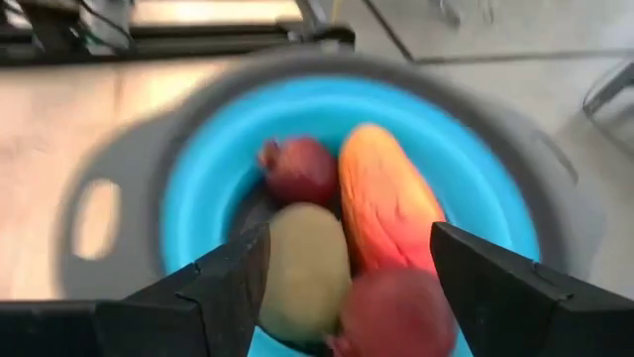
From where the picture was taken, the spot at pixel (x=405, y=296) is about 5.0 inches away.
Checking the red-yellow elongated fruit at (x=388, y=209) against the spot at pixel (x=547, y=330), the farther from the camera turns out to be the red-yellow elongated fruit at (x=388, y=209).
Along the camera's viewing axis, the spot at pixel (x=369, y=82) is 8.2 inches out.
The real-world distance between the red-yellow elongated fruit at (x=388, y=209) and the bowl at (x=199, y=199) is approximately 3.8 inches.
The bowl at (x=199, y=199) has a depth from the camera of 6.1 inches.
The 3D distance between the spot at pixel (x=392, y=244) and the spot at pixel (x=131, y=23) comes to 22.0 inches.
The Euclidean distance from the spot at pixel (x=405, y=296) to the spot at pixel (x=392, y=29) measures 98.9 inches.
